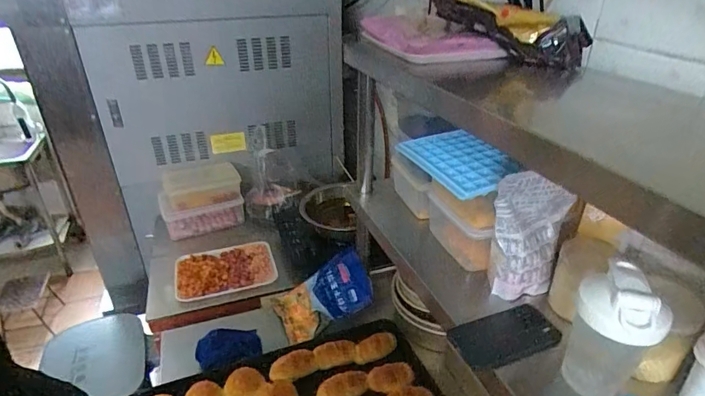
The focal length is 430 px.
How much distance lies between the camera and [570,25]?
0.652 m

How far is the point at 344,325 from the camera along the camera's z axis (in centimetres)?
102.1

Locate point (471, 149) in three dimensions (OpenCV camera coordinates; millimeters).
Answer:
(198, -82, 722)

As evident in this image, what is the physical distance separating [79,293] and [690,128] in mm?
2553

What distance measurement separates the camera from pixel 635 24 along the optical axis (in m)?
0.659

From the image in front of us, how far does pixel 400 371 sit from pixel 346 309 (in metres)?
0.196

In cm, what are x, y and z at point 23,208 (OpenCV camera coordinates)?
(-180.8, 5.9, 238.1)

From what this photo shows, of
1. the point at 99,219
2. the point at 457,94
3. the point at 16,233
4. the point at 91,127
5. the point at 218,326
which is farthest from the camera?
the point at 16,233

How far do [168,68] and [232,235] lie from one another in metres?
0.554

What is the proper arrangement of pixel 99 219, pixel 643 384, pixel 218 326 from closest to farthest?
pixel 643 384 → pixel 218 326 → pixel 99 219

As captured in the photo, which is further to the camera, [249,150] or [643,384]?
[249,150]

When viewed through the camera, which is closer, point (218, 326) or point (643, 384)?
point (643, 384)

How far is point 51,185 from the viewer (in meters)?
2.363

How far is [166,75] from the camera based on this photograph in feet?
4.342

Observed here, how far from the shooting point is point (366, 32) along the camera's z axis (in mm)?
910

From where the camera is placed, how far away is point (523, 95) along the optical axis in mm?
724

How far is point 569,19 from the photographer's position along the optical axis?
0.681 meters

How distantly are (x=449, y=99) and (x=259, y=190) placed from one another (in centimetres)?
81.2

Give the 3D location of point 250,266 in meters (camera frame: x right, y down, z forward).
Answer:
(-0.287, 0.192, 1.222)

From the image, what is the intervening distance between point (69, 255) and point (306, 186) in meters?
1.720

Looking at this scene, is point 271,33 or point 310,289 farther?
point 271,33

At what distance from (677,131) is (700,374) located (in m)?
0.324

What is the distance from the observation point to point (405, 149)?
0.734 metres
